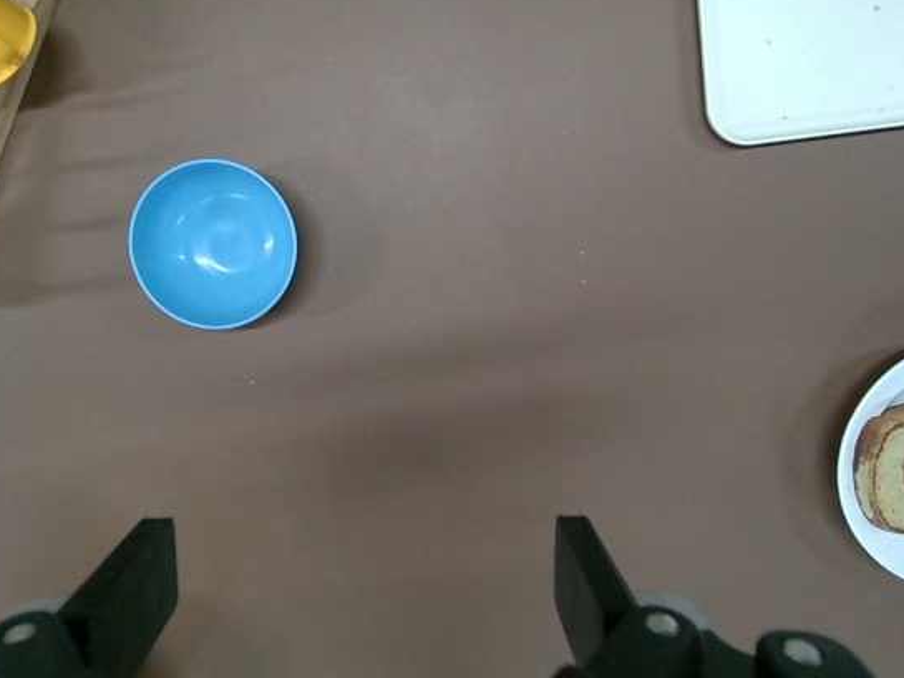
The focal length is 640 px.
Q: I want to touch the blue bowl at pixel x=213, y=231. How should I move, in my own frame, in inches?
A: 6.2 in left, 3.0 in up, 15.4 in forward.
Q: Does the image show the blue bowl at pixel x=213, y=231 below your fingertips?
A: No.
